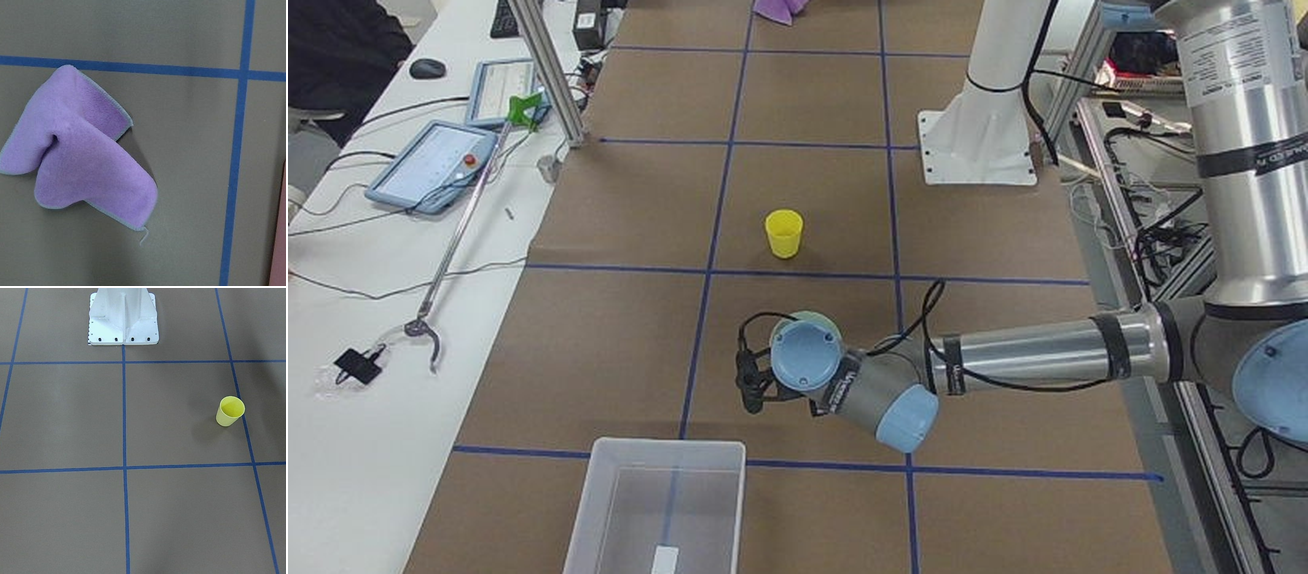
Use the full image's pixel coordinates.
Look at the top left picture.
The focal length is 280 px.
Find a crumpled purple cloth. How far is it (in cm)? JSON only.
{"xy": [77, 171], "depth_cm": 26.2}
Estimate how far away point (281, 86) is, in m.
0.31
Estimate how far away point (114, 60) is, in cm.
31.0
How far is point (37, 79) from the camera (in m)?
0.31
